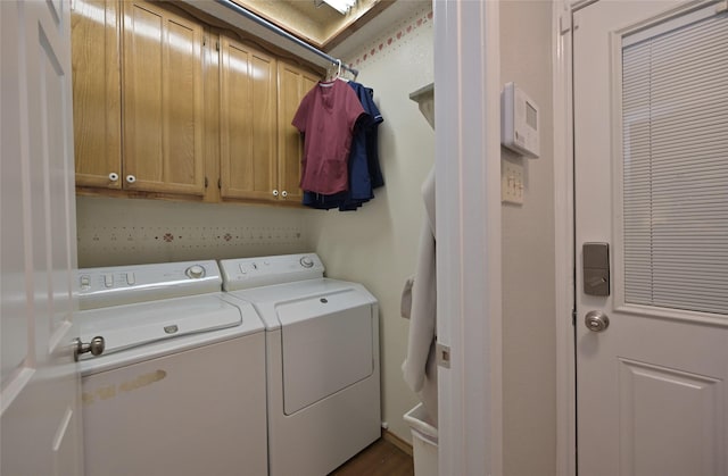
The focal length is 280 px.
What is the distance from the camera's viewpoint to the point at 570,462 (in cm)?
110

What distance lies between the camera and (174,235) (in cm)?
184

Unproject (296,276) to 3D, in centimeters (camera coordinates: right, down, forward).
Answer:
(-49, 28, 204)

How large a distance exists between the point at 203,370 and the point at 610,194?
1693mm

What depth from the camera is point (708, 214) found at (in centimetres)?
88

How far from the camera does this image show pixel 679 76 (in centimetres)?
92

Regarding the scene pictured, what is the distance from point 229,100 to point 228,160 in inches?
14.3

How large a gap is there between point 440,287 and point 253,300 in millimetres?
1100

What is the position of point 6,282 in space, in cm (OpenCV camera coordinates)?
(-48, 6, 37)

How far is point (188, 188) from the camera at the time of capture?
1.57 metres

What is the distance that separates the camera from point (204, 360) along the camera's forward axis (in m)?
1.13

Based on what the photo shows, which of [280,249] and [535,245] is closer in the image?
[535,245]

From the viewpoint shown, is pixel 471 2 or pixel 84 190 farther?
pixel 84 190

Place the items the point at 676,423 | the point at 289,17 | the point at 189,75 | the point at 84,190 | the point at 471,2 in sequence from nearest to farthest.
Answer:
the point at 471,2 < the point at 676,423 < the point at 84,190 < the point at 189,75 < the point at 289,17

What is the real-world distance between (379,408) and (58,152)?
1938mm

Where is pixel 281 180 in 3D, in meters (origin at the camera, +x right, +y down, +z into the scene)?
(-0.57, -0.40, 1.96)

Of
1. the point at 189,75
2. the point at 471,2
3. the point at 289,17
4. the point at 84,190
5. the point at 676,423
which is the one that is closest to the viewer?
the point at 471,2

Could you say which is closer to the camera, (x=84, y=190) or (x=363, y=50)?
(x=84, y=190)

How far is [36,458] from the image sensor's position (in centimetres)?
45

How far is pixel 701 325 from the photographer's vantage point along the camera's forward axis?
888mm

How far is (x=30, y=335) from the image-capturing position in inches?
18.1

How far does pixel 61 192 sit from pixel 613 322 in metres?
1.74

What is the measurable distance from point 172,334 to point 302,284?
0.92 metres
